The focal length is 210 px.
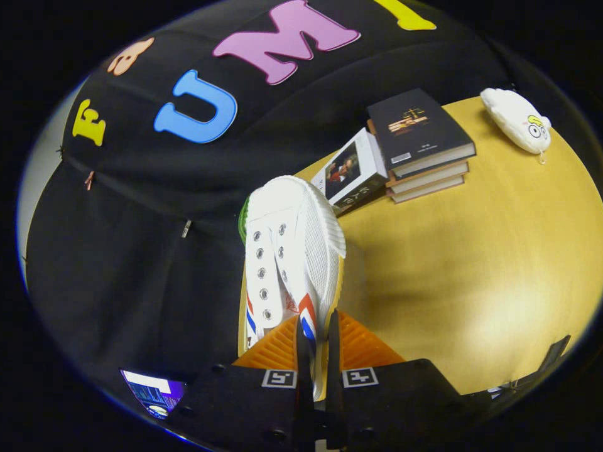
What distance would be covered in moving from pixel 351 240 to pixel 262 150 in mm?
572

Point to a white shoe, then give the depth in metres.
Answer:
(288, 252), 0.137 metres

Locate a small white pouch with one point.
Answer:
(519,119)

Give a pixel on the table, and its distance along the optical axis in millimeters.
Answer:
[477, 283], 232 millimeters

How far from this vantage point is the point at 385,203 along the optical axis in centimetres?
45.2

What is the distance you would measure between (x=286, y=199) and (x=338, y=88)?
0.63 m

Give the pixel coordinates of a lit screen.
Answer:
(154,390)

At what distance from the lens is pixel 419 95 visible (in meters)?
0.34

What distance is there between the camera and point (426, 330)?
0.868 feet

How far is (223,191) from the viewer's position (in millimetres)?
998

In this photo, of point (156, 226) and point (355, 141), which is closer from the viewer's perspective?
point (355, 141)

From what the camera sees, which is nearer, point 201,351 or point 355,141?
point 355,141

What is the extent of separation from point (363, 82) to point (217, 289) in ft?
4.31

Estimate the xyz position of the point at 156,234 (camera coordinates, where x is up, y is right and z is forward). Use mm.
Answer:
(-44, -835, 967)

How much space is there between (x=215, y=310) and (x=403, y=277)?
104.6cm

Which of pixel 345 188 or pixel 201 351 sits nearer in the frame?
pixel 345 188

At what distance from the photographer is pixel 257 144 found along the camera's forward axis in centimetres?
75.7

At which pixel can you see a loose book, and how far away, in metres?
(350, 172), 0.430 metres

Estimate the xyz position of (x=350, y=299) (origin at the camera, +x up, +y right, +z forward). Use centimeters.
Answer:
(-15.4, 8.8, 34.5)

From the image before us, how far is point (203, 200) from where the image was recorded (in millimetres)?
1034

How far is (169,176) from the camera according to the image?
86.4 cm

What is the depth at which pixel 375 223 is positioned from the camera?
452 millimetres
